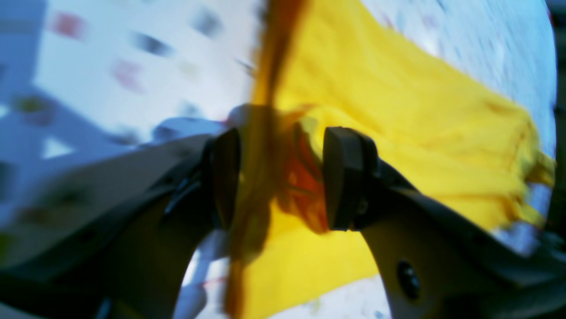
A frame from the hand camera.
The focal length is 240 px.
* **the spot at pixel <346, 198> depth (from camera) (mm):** 87
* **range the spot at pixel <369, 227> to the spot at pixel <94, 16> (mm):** 128
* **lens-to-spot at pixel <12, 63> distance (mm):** 76
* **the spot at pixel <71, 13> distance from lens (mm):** 83
